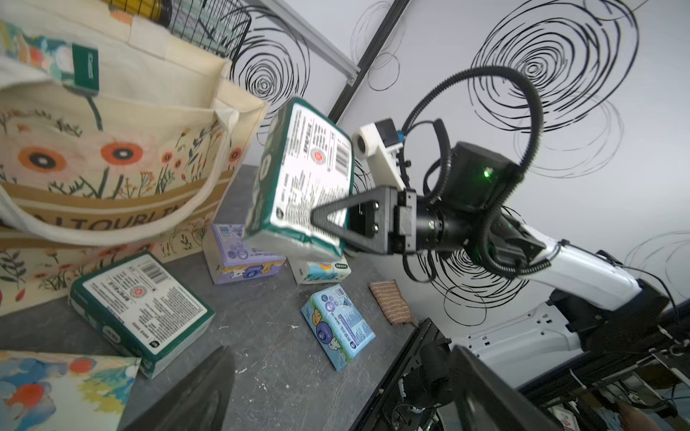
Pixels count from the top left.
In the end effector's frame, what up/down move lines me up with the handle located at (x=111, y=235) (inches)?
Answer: Down: 1.7 inches.
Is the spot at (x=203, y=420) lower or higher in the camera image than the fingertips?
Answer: Lower.
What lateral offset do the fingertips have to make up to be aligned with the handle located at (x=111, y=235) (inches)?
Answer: Left: 9.7 inches.
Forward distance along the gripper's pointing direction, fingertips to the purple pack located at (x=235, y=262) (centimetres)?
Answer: ~29.6 centimetres.
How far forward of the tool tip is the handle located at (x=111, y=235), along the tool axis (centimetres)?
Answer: ~16.0 centimetres.
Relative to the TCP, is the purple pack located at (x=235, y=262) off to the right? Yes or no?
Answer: No.
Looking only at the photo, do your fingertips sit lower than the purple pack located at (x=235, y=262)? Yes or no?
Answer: Yes.
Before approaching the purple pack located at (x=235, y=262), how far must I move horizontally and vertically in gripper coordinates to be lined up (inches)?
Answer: Left: 7.6 inches / down: 7.0 inches.
